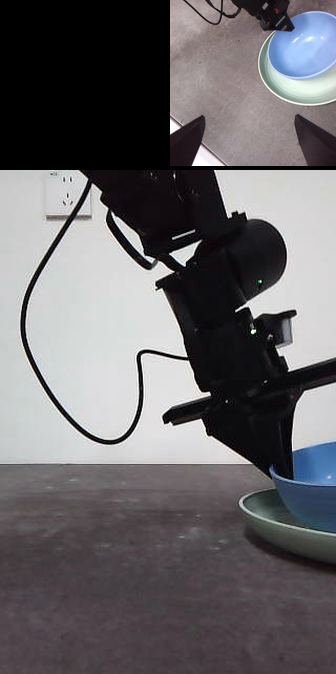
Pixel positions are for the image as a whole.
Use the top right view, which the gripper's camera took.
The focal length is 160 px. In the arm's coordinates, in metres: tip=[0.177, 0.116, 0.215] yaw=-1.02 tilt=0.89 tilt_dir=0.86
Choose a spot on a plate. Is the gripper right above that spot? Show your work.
Plate: at (309, 91)
Spot straight below the gripper: (286, 144)
Offset right in the picture ≈ 0.055 m
Offset up in the picture ≈ 0.093 m
Picture right, in the arm's axes = (cos(yaw), sin(yaw)) = (cos(-1.02), sin(-1.02)) = (0.523, -0.852)
Picture up, in the arm's axes = (-sin(yaw), cos(yaw)) = (0.852, 0.523)
Move = offset right × picture right + offset up × picture up = 0.055 × (0.523, -0.852) + 0.093 × (0.852, 0.523) = (0.108, 0.002) m
Goal = tip + move = (0.177, 0.116) + (0.108, 0.002) = (0.285, 0.118) m
Distance to move = √(0.108² + 0.002²) = 0.108 m
Lined up (within 0.02 m)? 0.108 ≥ 0.02, so no
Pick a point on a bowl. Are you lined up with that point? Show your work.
Bowl: at (306, 45)
Spot straight below the gripper: (286, 144)
Offset right in the picture ≈ 0.063 m
Offset up in the picture ≈ 0.190 m
Picture right, in the arm's axes = (cos(yaw), sin(yaw)) = (cos(-1.02), sin(-1.02)) = (0.523, -0.852)
Picture up, in the arm's axes = (-sin(yaw), cos(yaw)) = (0.852, 0.523)
Move = offset right × picture right + offset up × picture up = 0.063 × (0.523, -0.852) + 0.190 × (0.852, 0.523) = (0.195, 0.046) m
Goal = tip + move = (0.177, 0.116) + (0.195, 0.046) = (0.372, 0.162) m
Distance to move = √(0.195² + 0.046²) = 0.200 m
Lined up (within 0.02 m)? 0.200 ≥ 0.02, so no
